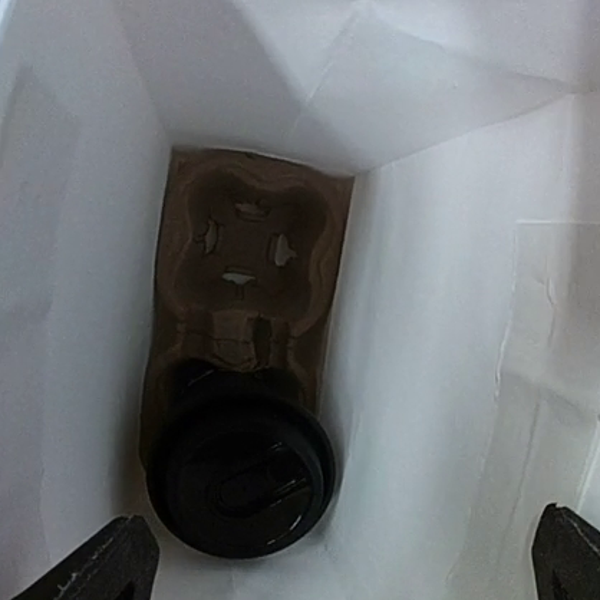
**In which lateral direction, left or right, does the round black lid seen at [241, 471] sit relative to the gripper?
A: left
B: right**
A

**Does the TCP fall short of the round black lid seen at [241, 471] after 130 millimeters along its heading?
A: Yes
B: No**
B

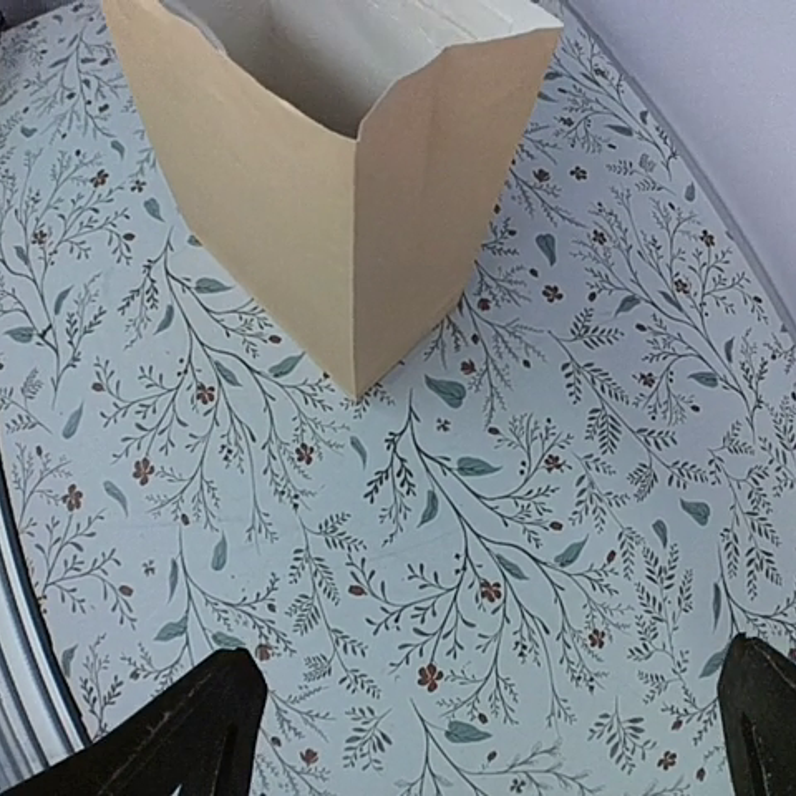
**In which lateral direction, left or right, does the paper bag seen at [335, 141] sit relative to the gripper?
A: right
B: left**
B

**Does the TCP fall short of the paper bag seen at [335, 141] after 61 millimeters along its heading?
A: Yes
B: No**
A

